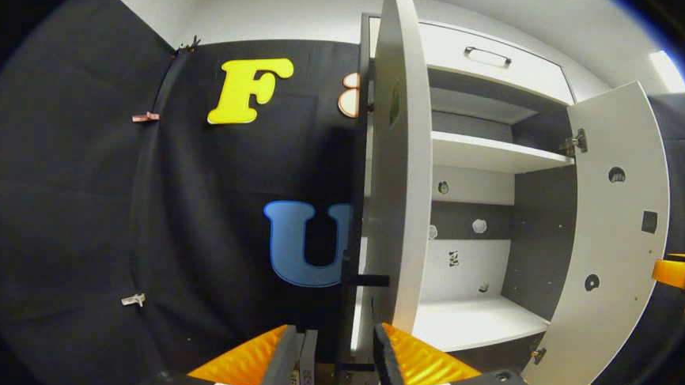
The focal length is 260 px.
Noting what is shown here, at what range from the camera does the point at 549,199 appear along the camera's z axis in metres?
0.514

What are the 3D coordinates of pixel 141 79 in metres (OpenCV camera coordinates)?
(-0.720, -0.492, 0.616)

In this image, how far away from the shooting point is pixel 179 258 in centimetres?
69.9

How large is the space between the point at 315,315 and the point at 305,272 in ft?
0.577

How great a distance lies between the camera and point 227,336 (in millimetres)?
695

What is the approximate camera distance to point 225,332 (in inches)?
27.38

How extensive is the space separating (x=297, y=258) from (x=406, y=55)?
72.4 cm

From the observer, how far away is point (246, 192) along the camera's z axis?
29.97 inches

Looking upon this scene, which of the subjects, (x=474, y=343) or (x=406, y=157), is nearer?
(x=406, y=157)

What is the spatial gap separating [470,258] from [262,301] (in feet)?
2.249

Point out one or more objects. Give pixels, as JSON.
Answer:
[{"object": "dark handle", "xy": [366, 281]}]

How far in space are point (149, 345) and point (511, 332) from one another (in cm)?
117.0

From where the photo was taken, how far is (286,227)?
2.512 ft

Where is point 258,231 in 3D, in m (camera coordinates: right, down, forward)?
(-0.265, 0.136, 0.754)

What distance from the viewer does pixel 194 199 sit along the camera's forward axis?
0.730 meters

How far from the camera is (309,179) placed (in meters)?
0.787

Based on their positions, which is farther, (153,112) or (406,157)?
(153,112)

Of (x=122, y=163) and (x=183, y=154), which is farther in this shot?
(x=183, y=154)
